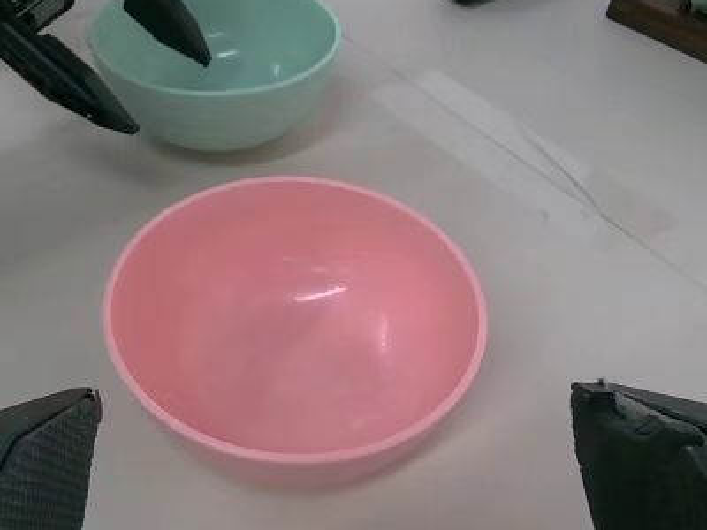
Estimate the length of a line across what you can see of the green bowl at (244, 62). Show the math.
Physical span: about 11.5 cm
Endpoints: (98, 62), (331, 62)
Apparent span = 331 - 98 = 233 px
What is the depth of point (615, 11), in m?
0.501
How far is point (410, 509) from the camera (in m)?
0.250
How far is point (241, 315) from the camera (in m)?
0.293
